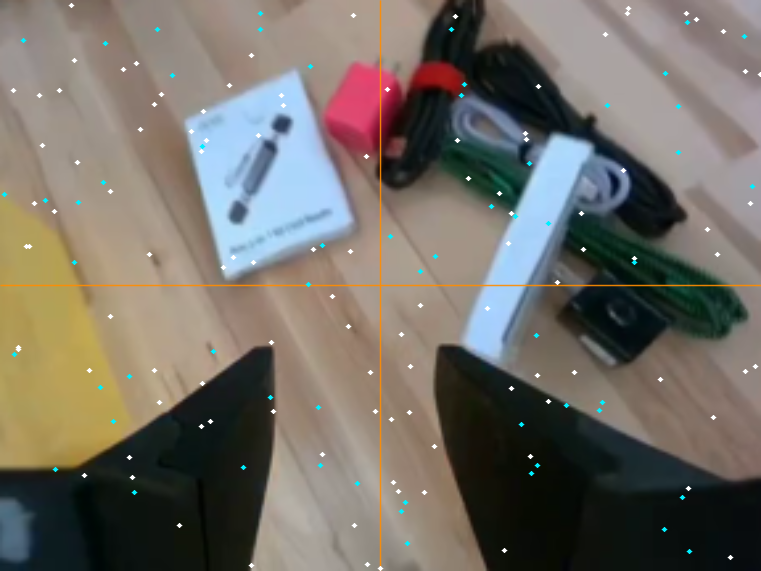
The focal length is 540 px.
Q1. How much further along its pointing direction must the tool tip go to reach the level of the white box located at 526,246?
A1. Approximately 86 millimeters.

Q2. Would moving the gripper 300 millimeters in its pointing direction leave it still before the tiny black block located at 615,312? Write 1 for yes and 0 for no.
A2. 0

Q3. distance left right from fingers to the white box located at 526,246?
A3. Right by 65 millimeters.

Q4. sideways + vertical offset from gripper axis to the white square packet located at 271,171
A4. Left by 36 millimeters and up by 2 millimeters.

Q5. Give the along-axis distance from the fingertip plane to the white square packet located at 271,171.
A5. Approximately 245 millimeters.

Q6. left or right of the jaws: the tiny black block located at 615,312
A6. Right.

